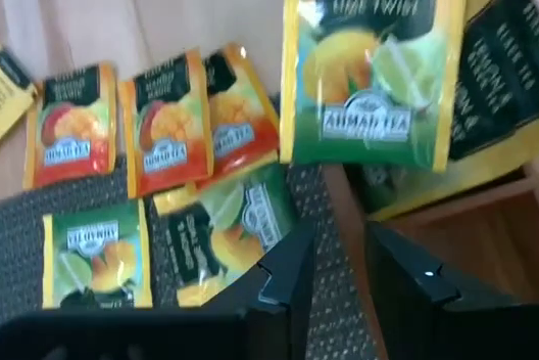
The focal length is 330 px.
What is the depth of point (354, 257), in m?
0.127
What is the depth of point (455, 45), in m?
0.119
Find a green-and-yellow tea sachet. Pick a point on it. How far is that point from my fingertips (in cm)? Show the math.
Where the fingertips would meet: at (346, 239), depth ≈ 10.9 cm
Green-and-yellow tea sachet: at (373, 49), depth ≈ 11.9 cm
Ahead = object depth - fingertip depth = 11.9 - 10.9 = 1.0 cm
Right of the fingertips ≈ 1.1 cm
Down from the fingertips ≈ -6.6 cm
Straight-line distance = √(ahead² + right² + down²) = √(1.0² + 1.1² + (-6.6)²) = 6.8 cm
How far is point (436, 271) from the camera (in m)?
0.072
